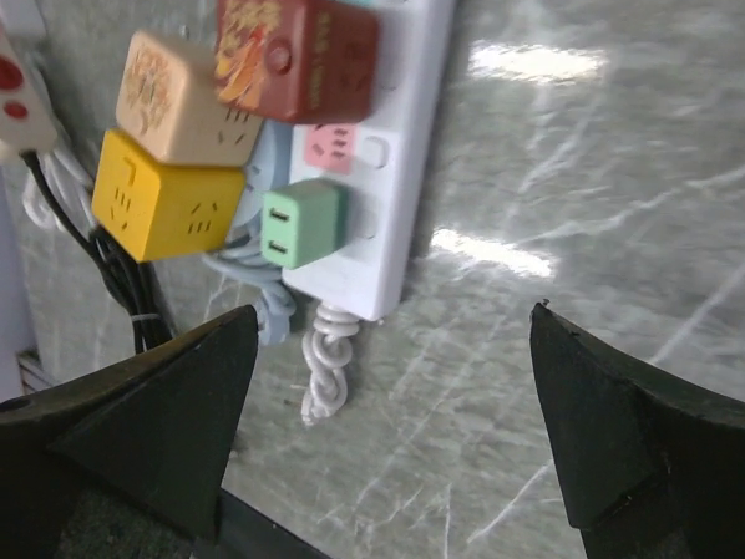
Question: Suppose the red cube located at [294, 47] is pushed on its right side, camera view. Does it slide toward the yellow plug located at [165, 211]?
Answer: Yes

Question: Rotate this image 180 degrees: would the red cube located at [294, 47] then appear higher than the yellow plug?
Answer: No

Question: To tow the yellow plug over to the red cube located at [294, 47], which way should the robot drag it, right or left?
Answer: Right

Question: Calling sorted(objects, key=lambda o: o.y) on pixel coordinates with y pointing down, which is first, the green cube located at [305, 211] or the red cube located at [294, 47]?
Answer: The red cube

